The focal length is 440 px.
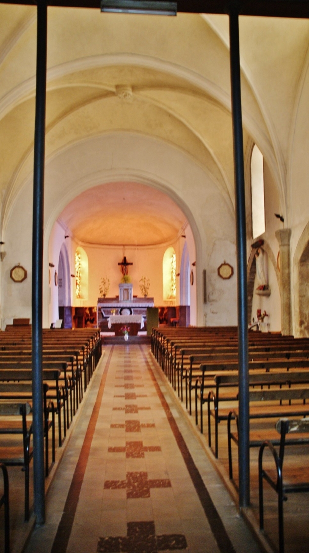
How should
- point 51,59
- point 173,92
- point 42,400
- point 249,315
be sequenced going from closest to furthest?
1. point 42,400
2. point 51,59
3. point 173,92
4. point 249,315

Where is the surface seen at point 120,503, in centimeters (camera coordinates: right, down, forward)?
(-27, 178, 342)

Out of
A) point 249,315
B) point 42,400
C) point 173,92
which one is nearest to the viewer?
point 42,400

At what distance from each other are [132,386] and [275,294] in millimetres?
5704

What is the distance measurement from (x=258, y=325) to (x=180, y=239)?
8751 millimetres

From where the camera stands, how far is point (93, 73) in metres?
10.9

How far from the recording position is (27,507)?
304cm

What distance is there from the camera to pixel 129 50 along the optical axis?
9.69m

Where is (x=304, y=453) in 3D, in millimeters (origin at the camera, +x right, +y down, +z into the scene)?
(1474, 1742, 4293)

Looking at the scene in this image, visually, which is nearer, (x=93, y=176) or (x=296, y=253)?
(x=296, y=253)

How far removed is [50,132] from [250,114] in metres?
6.34

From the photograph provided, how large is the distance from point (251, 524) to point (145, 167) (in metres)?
13.0

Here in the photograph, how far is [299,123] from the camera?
10.0 m

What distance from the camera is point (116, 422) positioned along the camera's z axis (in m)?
5.75

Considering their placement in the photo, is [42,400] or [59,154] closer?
[42,400]

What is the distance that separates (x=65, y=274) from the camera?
2017 centimetres

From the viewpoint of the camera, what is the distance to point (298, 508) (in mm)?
3248

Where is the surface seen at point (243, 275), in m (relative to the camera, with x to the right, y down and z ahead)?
(0.66, -0.01, 3.23)

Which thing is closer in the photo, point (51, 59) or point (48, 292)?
point (51, 59)

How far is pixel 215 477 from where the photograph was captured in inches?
155

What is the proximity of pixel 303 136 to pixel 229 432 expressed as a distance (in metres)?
8.19

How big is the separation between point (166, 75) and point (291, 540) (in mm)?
10403

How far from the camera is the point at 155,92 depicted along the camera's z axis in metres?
12.1
